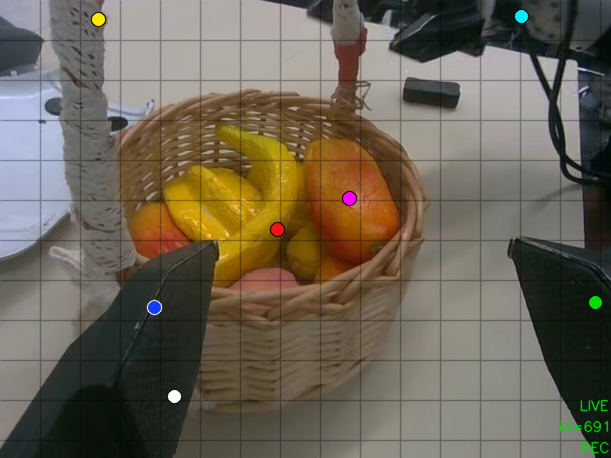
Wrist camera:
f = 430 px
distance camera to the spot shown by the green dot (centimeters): 7.1
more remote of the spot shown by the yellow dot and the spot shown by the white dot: spot shown by the yellow dot
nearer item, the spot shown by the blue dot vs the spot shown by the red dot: spot shown by the blue dot
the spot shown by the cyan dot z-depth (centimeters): 31.0
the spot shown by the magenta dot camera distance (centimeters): 25.9
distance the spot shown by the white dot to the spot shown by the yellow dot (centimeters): 11.7
